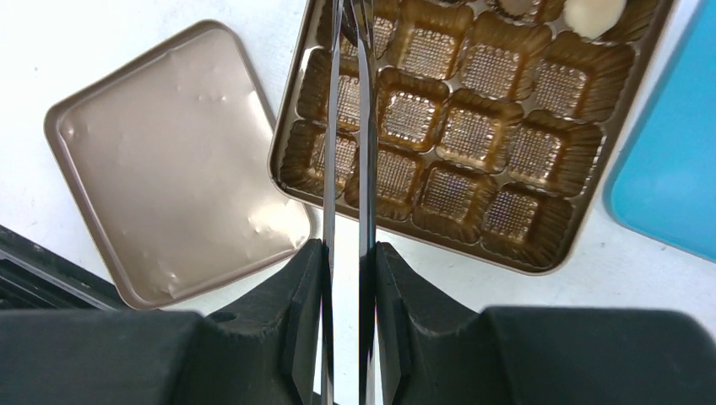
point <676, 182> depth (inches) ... 9.3
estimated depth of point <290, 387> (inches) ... 2.9
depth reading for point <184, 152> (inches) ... 11.4
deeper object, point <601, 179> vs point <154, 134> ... point <154, 134>
